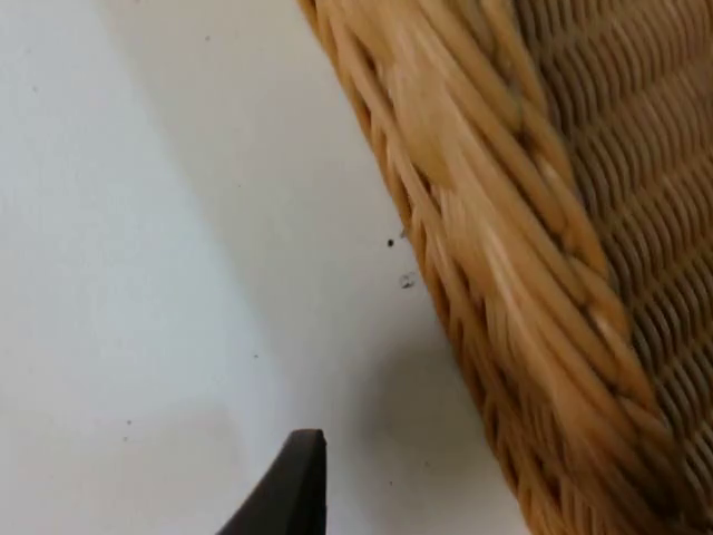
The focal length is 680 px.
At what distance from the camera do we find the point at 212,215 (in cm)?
14.5

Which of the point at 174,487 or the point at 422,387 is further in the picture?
the point at 422,387

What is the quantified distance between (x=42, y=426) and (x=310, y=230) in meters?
0.068

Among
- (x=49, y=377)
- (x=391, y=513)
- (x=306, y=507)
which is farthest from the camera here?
(x=391, y=513)

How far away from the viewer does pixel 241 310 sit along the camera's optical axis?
0.147 meters

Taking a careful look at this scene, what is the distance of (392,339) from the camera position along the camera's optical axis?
0.169m

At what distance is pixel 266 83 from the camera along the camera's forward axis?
0.154m

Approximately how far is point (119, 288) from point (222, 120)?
0.138ft

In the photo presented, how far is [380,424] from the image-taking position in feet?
0.542

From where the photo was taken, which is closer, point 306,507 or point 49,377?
point 306,507

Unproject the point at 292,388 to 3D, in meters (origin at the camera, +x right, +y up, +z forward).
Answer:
(-0.015, -0.024, 0.153)

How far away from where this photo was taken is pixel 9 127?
0.411 ft

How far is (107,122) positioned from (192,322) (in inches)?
1.69

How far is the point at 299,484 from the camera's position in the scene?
92 millimetres

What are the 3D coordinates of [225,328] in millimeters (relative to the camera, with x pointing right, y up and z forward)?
(-29, -10, 145)

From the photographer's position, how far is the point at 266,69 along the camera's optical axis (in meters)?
0.154

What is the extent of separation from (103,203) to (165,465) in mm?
53

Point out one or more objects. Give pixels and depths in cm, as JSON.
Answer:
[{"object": "bare table", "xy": [168, 223], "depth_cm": 14.0}]
